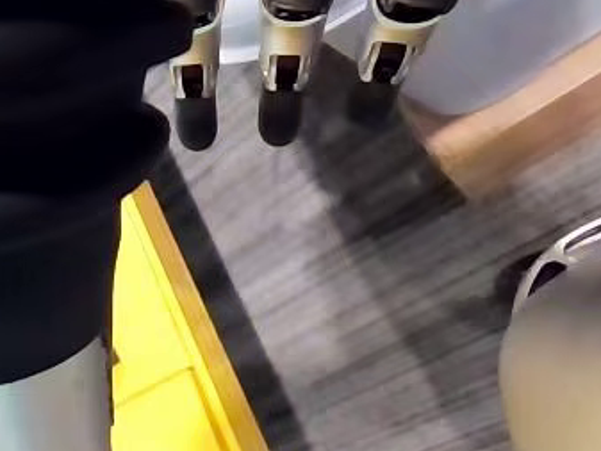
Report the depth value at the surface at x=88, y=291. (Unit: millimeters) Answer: 60
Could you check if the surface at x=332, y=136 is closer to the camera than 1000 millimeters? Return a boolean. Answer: True
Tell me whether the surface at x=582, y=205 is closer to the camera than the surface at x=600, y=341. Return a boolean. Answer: False
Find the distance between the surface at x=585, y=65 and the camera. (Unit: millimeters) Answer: 408
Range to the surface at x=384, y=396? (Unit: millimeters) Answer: 596
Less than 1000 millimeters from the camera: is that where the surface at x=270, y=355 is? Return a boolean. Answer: True
